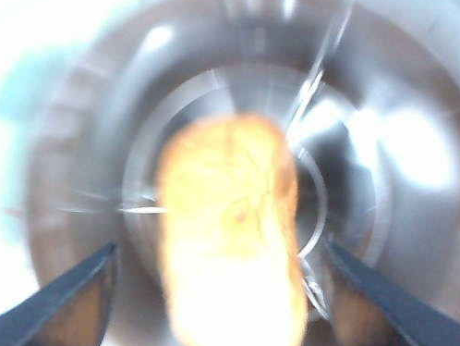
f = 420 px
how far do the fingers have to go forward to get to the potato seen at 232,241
around 10 mm
